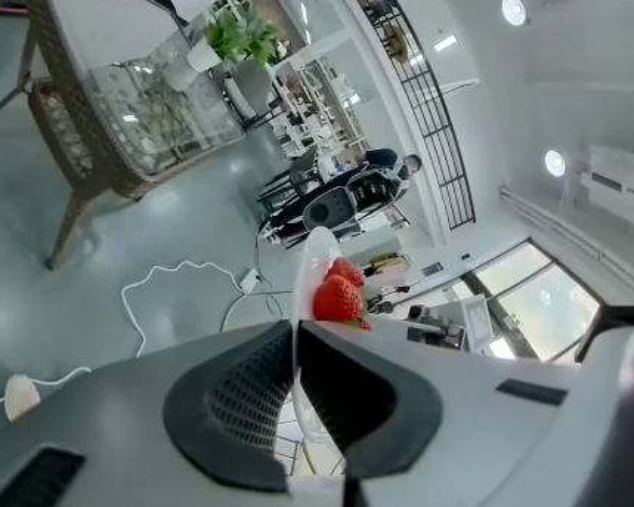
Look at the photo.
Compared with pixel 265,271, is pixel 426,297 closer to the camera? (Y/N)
N.
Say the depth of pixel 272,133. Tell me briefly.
Somewhere near 420cm.
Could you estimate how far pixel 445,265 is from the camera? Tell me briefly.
It's about 515cm away.
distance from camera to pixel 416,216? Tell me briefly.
535cm from the camera.
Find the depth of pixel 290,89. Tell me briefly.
203cm.
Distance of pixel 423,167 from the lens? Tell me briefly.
I'd estimate 459cm.
